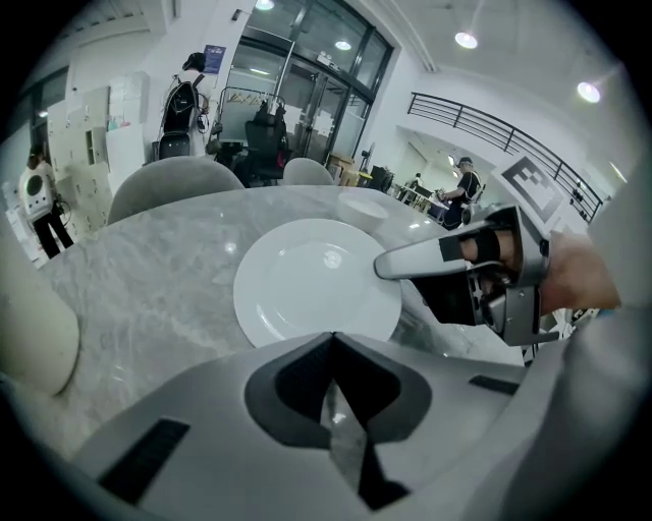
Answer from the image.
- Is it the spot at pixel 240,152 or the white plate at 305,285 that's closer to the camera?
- The white plate at 305,285.
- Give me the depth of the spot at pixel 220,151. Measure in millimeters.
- 1874mm.
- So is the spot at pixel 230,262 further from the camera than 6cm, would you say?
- Yes.
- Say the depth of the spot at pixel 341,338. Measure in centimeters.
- 9.6cm.
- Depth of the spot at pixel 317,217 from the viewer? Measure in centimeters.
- 28.3cm.
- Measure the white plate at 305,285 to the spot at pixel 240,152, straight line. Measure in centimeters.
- 319.9cm.
